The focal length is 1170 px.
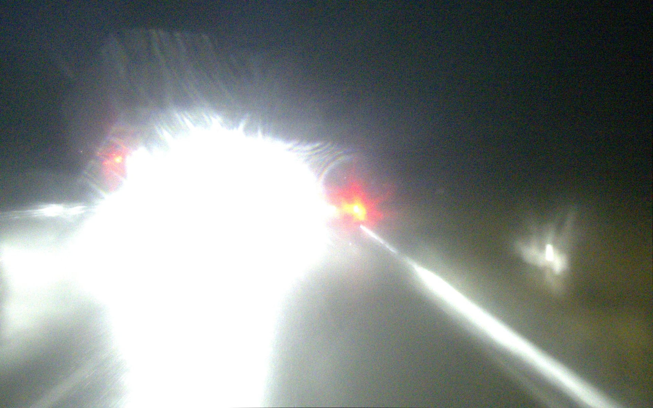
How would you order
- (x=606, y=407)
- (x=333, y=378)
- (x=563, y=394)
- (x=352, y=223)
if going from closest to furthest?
(x=606, y=407)
(x=563, y=394)
(x=333, y=378)
(x=352, y=223)

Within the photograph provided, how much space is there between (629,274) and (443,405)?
6.40 metres

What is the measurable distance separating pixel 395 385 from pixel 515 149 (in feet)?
90.2

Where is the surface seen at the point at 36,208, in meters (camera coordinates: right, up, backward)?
(-10.79, -0.31, -43.64)

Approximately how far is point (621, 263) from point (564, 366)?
17.5 feet

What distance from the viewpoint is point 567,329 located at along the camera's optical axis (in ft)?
35.0

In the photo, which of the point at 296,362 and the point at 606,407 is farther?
the point at 296,362

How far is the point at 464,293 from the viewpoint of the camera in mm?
16071

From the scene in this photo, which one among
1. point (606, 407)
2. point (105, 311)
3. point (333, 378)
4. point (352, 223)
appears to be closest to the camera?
point (606, 407)

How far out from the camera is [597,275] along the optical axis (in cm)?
1452

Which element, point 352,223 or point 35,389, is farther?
point 352,223

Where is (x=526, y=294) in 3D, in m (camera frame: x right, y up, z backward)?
(2.22, -1.04, -12.80)

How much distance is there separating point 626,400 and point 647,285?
5.09 meters

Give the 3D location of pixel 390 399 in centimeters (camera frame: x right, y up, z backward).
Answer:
(47, -142, -836)

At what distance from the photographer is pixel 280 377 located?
8.92 meters

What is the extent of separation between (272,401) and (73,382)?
5.61ft

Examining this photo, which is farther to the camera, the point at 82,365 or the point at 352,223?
the point at 352,223

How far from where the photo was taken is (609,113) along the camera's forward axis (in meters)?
23.8

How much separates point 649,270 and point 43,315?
6.62m

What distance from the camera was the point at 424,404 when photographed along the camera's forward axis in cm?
813

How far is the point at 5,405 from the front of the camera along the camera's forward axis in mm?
7730

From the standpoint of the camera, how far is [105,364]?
32.4 ft

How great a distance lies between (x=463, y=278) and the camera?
17760mm
